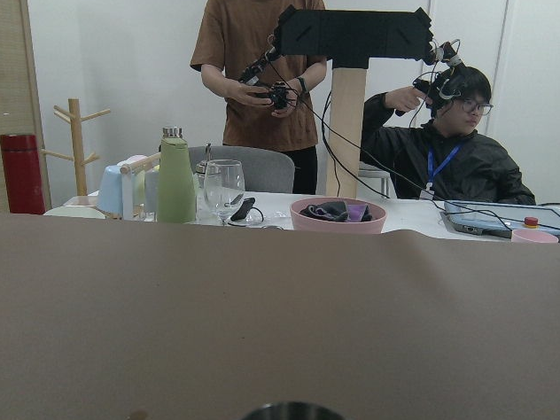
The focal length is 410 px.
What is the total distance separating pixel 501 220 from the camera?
1.033m

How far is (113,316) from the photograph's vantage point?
1.326 ft

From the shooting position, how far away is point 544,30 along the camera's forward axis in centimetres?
229.6

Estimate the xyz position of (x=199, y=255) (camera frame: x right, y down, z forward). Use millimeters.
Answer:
(-109, 62, 560)

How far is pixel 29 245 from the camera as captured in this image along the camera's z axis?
56.8 centimetres

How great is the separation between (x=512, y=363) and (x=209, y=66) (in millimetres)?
1477

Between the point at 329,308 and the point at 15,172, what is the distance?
0.698 m

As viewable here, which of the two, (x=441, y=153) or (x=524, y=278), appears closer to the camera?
(x=524, y=278)

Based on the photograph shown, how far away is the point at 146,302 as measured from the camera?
433mm

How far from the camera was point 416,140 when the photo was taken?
5.363ft

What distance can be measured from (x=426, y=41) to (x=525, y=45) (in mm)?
1595

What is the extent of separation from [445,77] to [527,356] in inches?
41.40

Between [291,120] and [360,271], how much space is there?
1.186 m

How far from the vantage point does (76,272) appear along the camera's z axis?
1.623 ft

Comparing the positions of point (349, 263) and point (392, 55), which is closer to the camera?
point (349, 263)

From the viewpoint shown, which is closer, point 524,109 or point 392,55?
point 392,55

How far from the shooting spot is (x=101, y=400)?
29.5cm

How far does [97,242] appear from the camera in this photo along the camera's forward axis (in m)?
0.592

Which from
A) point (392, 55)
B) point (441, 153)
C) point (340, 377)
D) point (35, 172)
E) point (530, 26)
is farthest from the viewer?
point (530, 26)

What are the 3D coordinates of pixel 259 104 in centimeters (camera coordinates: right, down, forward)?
(-7.4, -37.9, 147.6)

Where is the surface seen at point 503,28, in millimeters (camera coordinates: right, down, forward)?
(1254, -1016, 2304)

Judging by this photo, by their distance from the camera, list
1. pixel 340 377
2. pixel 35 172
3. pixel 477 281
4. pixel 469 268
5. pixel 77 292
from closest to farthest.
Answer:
pixel 340 377 < pixel 77 292 < pixel 477 281 < pixel 469 268 < pixel 35 172

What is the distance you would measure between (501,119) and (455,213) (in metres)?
1.685
